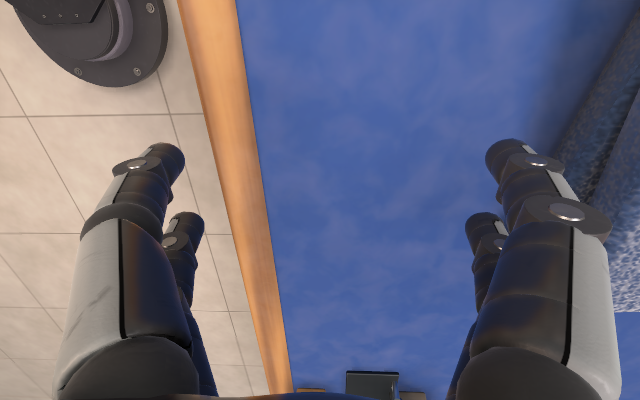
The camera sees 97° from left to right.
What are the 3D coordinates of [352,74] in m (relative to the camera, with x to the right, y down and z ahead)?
(0.031, -0.121, 0.276)

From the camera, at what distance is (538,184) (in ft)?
0.274

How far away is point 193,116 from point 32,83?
609 mm

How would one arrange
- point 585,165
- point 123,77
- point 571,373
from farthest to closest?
point 123,77, point 585,165, point 571,373

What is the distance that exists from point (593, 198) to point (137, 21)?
48.08 inches

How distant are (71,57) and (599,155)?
4.244ft

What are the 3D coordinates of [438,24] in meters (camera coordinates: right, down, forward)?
(0.104, -0.154, 0.252)

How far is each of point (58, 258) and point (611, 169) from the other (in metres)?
2.186

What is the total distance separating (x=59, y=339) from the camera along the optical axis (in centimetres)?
200.0

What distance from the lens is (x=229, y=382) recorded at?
7.239ft

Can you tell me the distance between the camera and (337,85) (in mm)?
282

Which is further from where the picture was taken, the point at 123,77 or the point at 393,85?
the point at 123,77

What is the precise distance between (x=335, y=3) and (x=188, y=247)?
9.32 inches

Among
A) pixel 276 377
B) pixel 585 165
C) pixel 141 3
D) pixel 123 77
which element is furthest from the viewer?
pixel 123 77

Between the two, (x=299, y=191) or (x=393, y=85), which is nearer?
(x=393, y=85)

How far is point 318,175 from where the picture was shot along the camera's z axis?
334mm

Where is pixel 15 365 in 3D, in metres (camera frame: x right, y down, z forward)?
(-2.358, 1.281, 2.216)

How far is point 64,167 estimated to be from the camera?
1.278 meters

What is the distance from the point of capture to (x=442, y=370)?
1.755 ft

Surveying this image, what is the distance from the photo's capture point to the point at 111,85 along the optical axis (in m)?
1.038

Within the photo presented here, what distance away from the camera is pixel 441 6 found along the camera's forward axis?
245mm

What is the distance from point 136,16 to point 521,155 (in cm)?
120.1

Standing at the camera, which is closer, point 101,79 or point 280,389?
point 280,389
